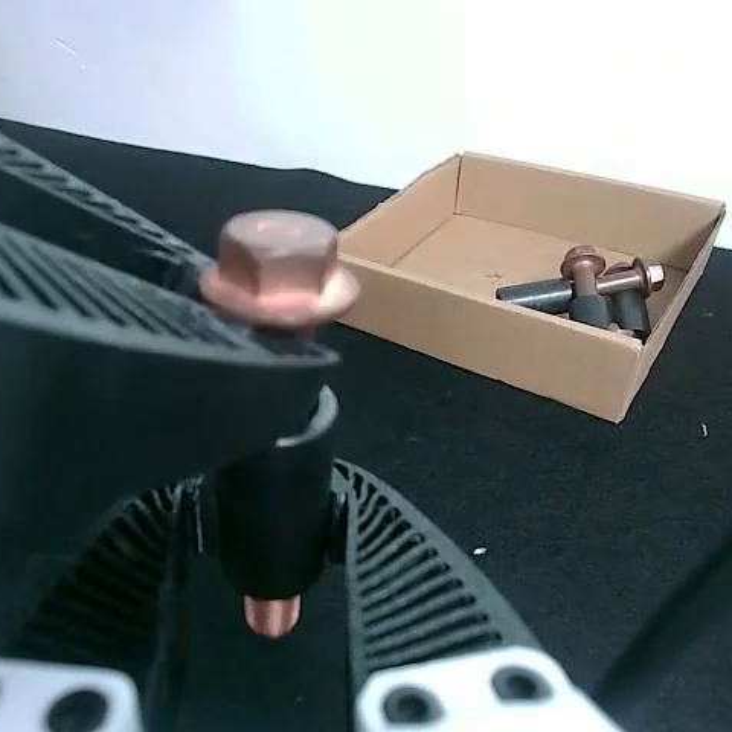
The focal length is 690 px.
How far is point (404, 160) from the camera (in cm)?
48.0
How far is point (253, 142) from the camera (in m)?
0.532
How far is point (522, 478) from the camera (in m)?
0.263
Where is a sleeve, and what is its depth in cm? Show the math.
Location: (266, 511)
Opposite edges: (212, 489), (331, 496)
Span in the image = √((331 - 212)² + (496 - 489)²) = 119 px
Actual span ≈ 2.0 cm
Distance = focal length × actual span / span in the image = 690 × 2.0 / 119 = 11.6 cm
